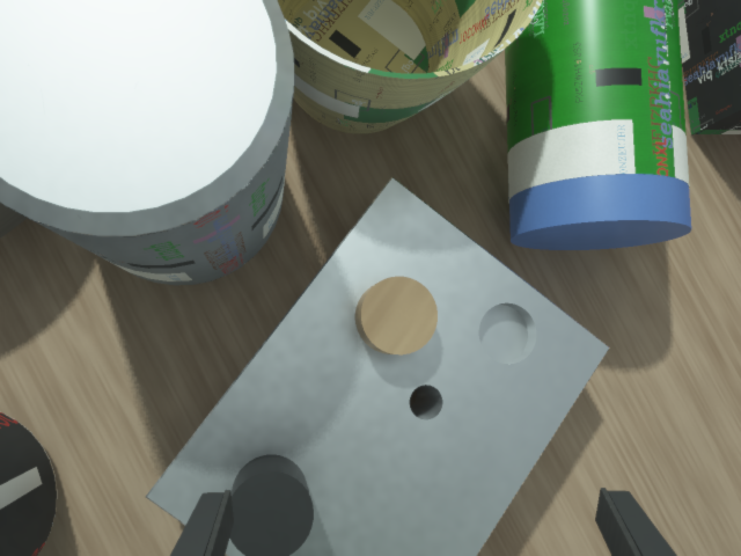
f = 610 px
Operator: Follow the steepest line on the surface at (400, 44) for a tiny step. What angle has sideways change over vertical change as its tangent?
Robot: 90°
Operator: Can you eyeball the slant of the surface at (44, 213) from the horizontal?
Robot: 45°
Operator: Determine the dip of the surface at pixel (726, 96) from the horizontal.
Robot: 90°
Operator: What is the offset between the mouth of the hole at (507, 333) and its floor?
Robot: 0.7 cm
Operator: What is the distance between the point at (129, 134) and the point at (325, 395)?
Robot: 10.5 cm
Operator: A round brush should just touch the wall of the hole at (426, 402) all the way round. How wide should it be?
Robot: 1.1 cm
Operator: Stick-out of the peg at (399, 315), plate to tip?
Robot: 1.3 cm
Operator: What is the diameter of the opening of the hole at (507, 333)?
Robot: 2.1 cm
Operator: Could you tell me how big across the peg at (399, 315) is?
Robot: 2.4 cm
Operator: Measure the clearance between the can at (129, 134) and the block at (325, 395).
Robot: 2.2 cm
